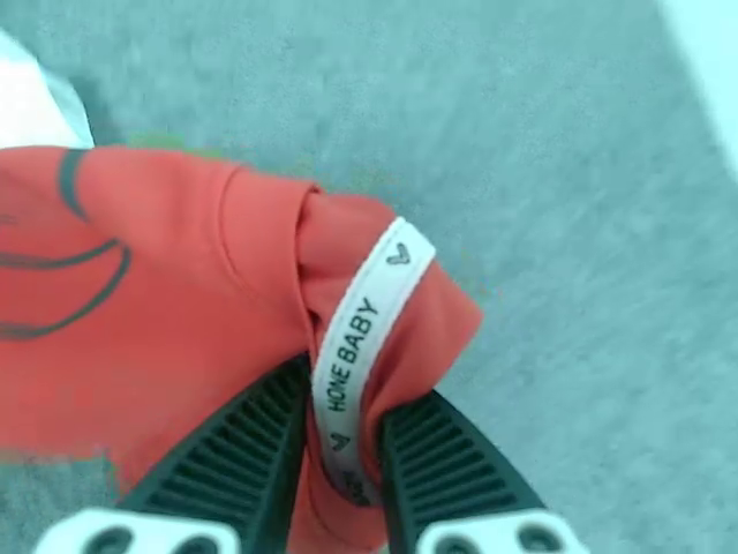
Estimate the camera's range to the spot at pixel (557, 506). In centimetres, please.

27.8 cm.

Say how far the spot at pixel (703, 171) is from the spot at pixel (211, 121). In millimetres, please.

345 mm.

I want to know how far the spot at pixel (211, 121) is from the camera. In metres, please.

0.288 m.

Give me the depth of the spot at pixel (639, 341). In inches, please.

12.8 in.

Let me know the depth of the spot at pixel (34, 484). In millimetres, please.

215 mm.

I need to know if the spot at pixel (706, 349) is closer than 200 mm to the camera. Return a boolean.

False

